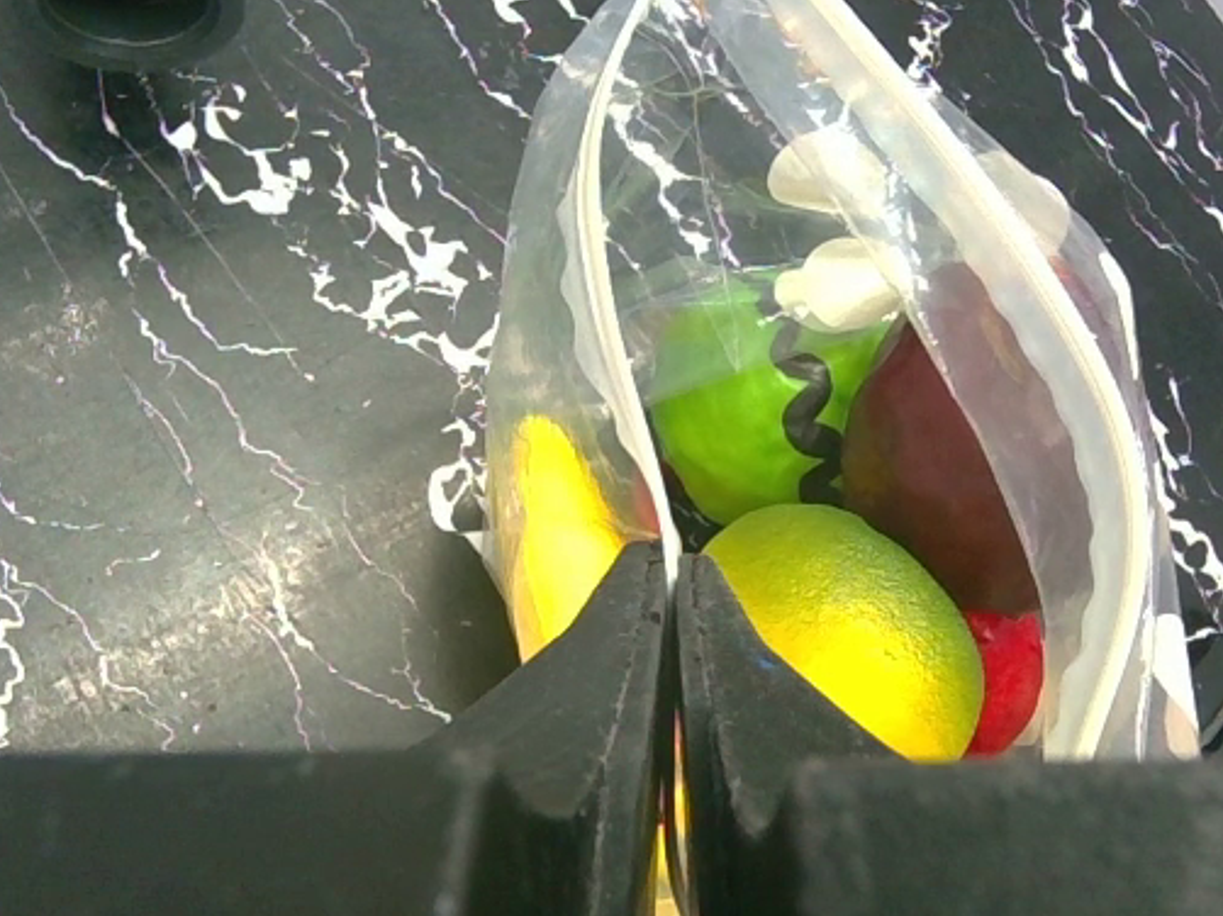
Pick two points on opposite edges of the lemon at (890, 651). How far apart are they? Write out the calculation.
Physical span: about 6.9 cm
Edges: (750, 511), (971, 732)
Span in the image = sqrt((971 - 750)^2 + (732 - 511)^2) = 313 px
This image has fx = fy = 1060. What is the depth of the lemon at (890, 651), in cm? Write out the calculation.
Distance = focal length * physical span / span in the image = 1060 * 6.9 / 313 = 23.4 cm
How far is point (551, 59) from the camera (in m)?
0.38
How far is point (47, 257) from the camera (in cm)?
28.7
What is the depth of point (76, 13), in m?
0.27
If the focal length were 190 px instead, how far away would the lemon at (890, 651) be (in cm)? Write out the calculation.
Distance = focal length * physical span / span in the image = 190 * 6.9 / 313 = 4.2 cm
